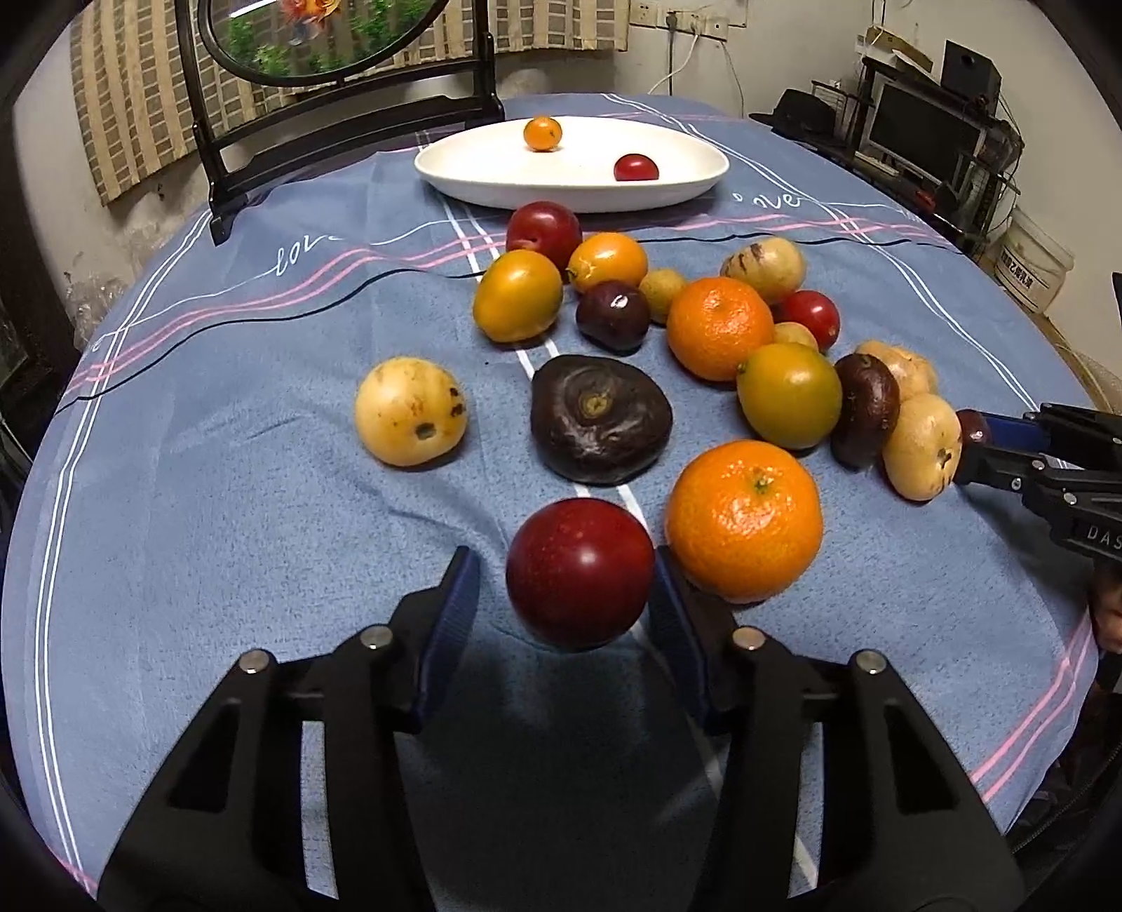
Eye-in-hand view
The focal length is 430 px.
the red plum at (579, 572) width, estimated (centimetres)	3.5
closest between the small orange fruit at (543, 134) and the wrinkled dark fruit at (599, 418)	wrinkled dark fruit
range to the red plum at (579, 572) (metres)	0.091
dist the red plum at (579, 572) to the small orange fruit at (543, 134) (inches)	15.8
